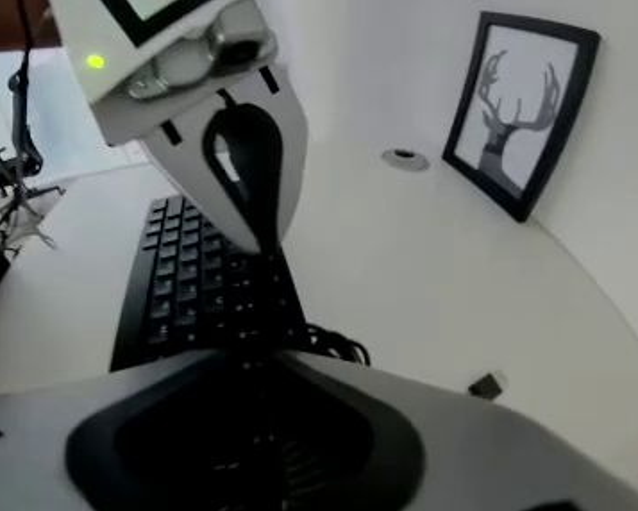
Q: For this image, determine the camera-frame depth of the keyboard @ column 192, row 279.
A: 6.6 inches
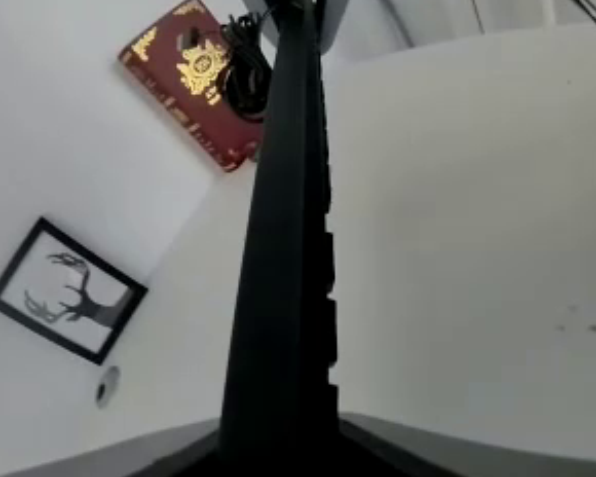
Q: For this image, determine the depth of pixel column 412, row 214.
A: 10.8 inches
